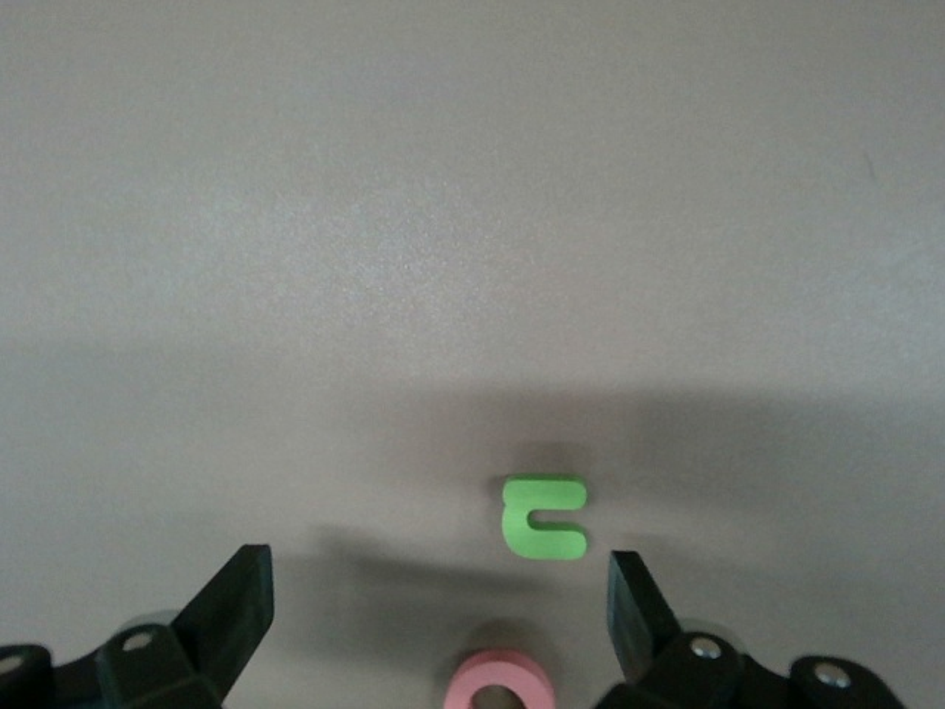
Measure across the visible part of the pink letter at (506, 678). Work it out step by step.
True size ≈ 2.9 cm
Edge pixels: (451, 678), (548, 678)
Size in the image = 548 - 451 = 97 px
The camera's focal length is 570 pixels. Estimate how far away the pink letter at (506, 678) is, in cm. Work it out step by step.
Distance = focal length * true size / size in the image = 570 * 2.9 / 97 = 17.0 cm
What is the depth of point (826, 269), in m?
0.165
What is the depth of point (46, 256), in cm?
18.3
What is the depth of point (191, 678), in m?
0.089
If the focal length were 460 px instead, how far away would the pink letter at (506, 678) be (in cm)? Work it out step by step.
Distance = focal length * true size / size in the image = 460 * 2.9 / 97 = 13.8 cm
